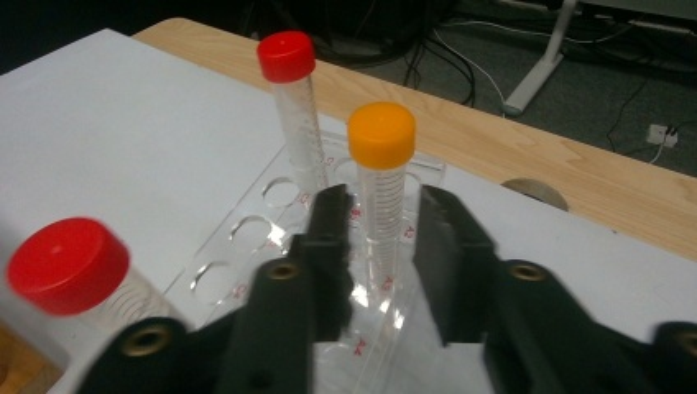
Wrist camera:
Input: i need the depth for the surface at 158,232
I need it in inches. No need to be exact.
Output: around 10 inches
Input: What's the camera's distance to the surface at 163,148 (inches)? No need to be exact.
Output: around 12 inches
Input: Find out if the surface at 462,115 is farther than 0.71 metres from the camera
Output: no
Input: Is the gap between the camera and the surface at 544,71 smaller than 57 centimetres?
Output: no
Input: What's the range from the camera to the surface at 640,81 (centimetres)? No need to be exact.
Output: around 130 centimetres
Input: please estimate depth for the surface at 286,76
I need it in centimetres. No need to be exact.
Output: around 13 centimetres
